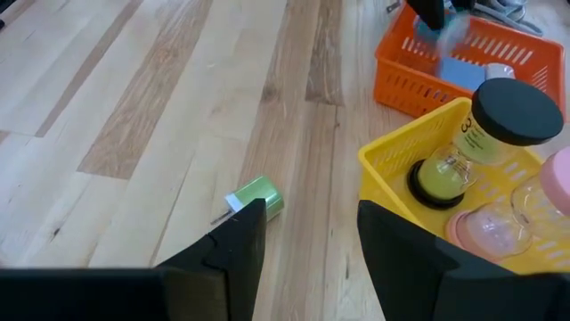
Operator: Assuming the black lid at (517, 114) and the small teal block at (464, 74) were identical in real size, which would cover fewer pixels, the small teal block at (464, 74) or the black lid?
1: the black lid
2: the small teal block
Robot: 2
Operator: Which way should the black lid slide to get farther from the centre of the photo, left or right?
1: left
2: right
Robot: 2
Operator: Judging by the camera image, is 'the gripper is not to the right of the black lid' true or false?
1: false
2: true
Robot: 2
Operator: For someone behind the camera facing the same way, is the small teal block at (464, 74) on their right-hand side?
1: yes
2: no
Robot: 1
